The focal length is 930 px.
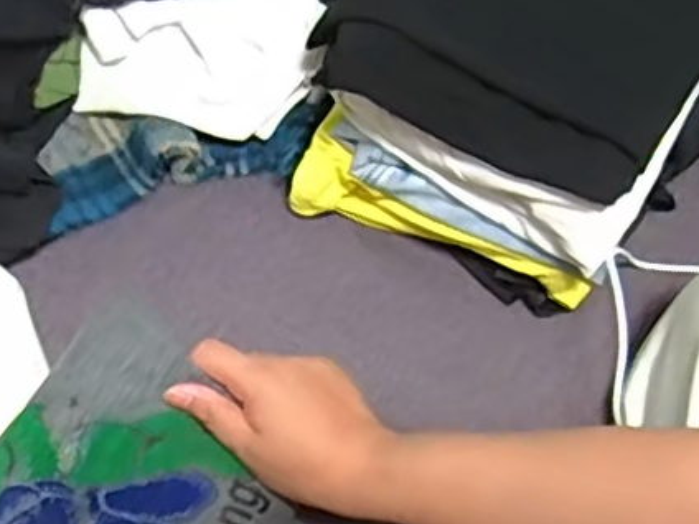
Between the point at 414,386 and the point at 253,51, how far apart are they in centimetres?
26.5

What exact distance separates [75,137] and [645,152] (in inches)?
16.30

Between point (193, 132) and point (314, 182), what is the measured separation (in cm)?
10.3

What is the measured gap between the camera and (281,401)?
533mm

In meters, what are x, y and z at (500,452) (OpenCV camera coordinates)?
(0.077, 0.097, 0.467)

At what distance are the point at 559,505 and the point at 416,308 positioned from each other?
0.761 ft

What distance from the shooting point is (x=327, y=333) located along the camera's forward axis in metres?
0.626

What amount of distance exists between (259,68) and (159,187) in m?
0.115

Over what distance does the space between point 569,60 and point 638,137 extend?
0.064 metres

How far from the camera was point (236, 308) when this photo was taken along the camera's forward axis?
633 mm

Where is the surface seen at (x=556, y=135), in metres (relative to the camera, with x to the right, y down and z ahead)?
(0.125, -0.075, 0.560)

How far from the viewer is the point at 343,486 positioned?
20.08 inches

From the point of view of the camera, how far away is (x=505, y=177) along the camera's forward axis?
0.578 meters

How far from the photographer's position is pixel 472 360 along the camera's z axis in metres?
0.623

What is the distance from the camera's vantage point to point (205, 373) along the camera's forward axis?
1.794ft

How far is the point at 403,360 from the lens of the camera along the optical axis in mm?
620

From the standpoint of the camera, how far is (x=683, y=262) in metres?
0.675

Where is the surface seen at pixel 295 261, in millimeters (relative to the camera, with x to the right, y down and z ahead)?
(-38, 0, 660)
